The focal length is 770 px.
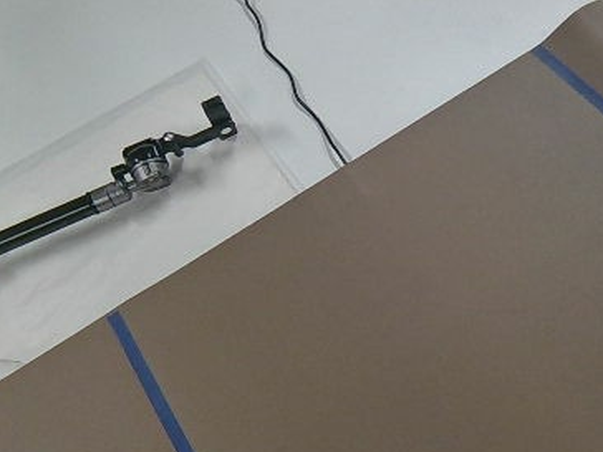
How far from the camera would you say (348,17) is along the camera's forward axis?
34.18 inches

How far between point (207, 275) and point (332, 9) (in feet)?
1.35

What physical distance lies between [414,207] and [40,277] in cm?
38.8

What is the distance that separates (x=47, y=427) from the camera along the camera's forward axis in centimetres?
55.9

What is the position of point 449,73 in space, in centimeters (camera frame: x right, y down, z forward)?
(15.1, -15.5, 79.1)

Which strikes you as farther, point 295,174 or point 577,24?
point 295,174

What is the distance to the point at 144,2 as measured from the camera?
0.96 m

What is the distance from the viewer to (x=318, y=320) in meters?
0.55

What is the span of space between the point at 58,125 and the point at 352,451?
0.55 metres

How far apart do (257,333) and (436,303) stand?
0.13m

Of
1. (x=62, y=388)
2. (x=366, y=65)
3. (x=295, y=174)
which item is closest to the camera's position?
(x=62, y=388)

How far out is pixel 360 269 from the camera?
1.864ft

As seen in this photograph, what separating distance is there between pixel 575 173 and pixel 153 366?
343 millimetres

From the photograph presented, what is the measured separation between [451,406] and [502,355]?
0.05 meters

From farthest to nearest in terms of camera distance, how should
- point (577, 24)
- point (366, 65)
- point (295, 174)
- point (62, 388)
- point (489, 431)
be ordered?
point (366, 65)
point (295, 174)
point (577, 24)
point (62, 388)
point (489, 431)

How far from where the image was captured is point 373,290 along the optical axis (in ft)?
1.82

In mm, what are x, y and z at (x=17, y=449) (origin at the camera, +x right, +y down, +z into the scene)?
(-200, 158, 555)

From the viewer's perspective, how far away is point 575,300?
51.1 cm

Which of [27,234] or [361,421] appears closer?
[361,421]

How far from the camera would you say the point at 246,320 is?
568mm

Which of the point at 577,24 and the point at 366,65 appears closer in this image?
the point at 577,24

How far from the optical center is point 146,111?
860mm

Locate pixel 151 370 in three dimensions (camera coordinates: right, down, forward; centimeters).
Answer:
(-10.8, 10.4, 56.4)
